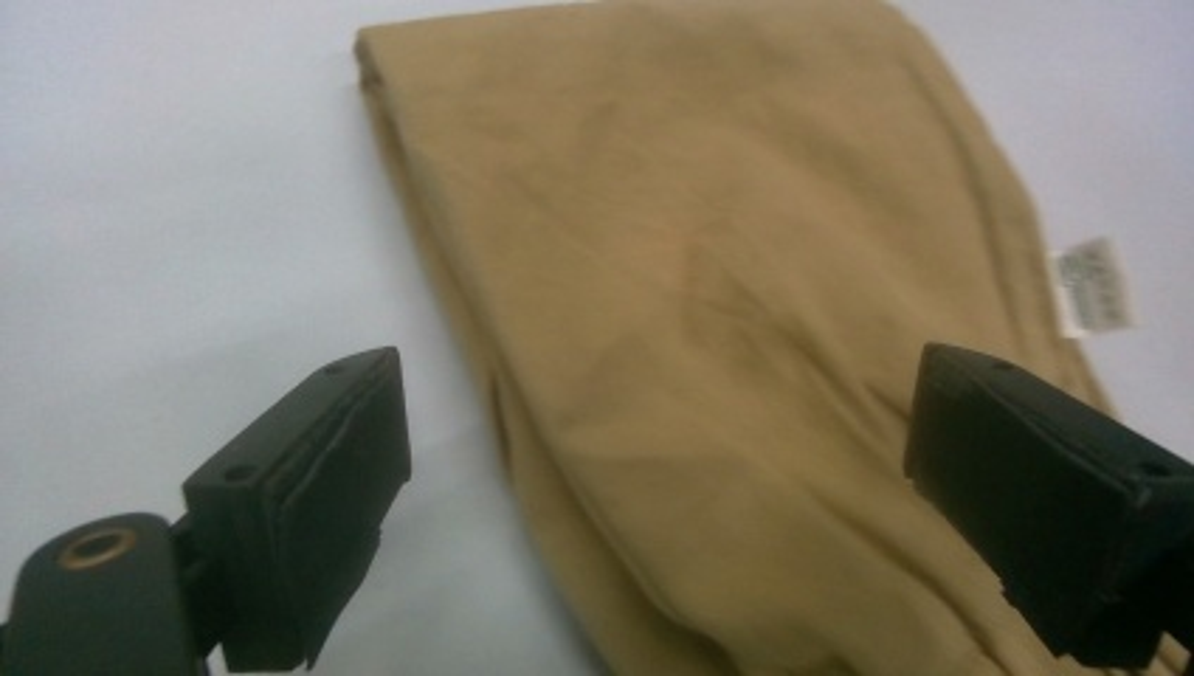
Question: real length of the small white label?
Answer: about 24 millimeters

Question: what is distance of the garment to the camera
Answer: about 146 millimeters

